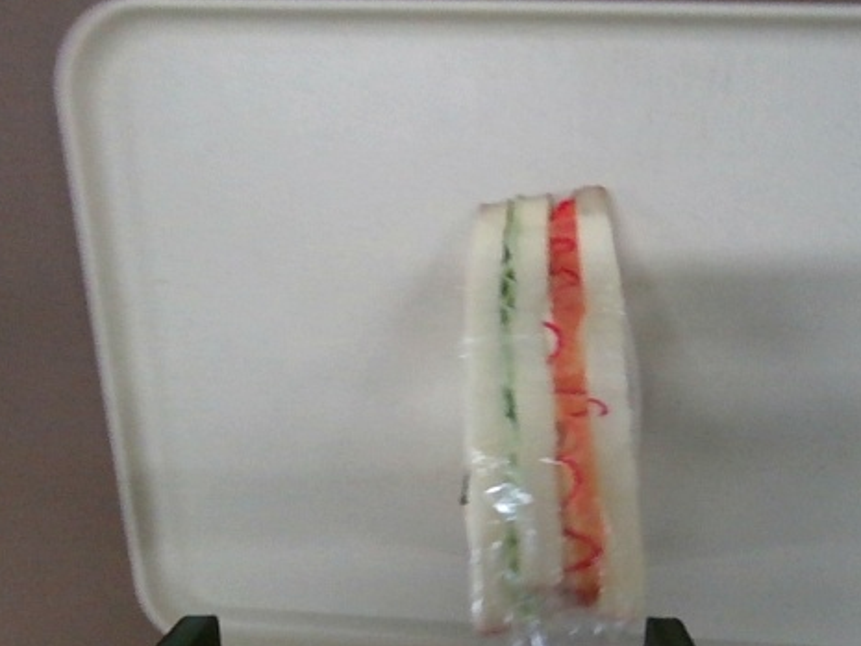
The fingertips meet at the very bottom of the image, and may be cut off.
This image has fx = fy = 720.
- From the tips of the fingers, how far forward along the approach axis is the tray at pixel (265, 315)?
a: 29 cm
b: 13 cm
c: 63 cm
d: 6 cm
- b
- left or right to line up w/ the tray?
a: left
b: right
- a
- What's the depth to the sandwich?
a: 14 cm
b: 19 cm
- b
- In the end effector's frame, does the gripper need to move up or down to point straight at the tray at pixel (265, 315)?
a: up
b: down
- a
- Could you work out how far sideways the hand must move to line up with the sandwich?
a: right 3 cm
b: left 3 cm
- a
